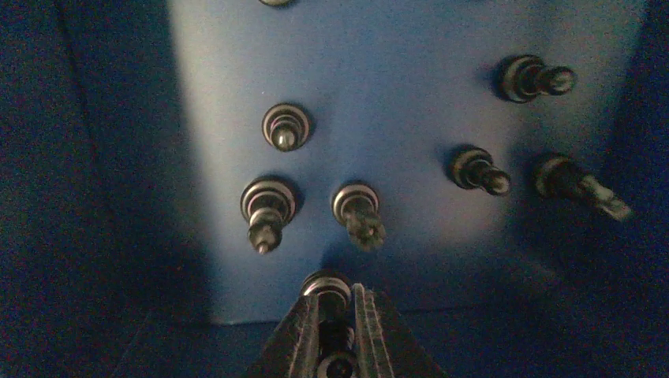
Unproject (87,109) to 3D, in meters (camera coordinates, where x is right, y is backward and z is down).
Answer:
(-0.078, -0.105, -0.026)

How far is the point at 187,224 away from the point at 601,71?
15.9cm

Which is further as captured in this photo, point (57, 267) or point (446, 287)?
point (446, 287)

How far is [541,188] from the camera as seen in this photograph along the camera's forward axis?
12.8 cm

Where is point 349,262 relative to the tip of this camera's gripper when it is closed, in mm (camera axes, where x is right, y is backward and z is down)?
(3, -41, -5)

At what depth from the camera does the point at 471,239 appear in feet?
0.458

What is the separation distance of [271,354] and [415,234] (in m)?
0.087

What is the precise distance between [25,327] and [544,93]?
6.22 inches

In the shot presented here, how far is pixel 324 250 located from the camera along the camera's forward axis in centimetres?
13.3

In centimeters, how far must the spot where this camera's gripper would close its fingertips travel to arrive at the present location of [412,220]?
5.2

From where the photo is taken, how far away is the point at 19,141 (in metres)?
0.082

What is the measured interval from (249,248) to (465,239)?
0.285 feet

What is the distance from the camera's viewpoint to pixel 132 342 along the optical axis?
0.126 metres

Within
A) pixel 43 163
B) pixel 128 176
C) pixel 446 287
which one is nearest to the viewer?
pixel 43 163

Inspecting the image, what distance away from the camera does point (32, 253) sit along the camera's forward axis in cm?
8.7

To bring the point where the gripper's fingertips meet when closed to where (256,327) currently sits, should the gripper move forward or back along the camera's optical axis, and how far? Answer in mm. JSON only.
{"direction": "forward", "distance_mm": 44}

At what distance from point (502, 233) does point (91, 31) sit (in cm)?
16.0

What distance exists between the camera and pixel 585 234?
0.469 feet

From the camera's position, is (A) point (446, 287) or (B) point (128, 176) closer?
(B) point (128, 176)

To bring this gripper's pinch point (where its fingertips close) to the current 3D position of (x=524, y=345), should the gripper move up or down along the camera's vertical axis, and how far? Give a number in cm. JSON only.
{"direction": "down", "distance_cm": 2.7}

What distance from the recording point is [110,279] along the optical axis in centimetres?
11.9

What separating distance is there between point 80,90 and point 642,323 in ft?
0.672

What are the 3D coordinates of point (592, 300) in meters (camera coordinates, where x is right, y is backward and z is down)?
(0.106, -0.138, 0.045)

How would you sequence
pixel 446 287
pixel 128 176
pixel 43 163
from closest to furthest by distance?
pixel 43 163
pixel 128 176
pixel 446 287

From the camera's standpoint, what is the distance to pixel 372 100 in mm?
114

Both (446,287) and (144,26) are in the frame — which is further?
(446,287)

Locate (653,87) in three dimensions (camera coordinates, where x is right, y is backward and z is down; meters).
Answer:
(0.109, -0.115, -0.036)
